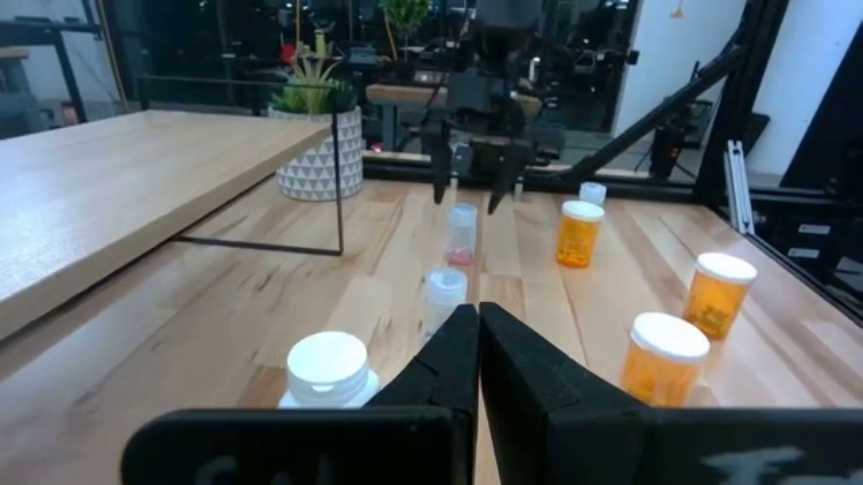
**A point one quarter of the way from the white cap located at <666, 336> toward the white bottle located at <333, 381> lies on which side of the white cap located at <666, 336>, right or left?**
left

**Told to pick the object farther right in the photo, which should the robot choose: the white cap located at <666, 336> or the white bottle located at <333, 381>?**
the white cap

